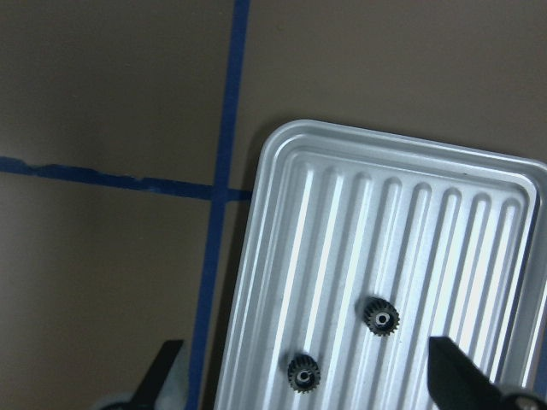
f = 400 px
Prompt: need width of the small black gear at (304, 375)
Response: 2.1 cm

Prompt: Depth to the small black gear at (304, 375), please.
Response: 26.7 cm

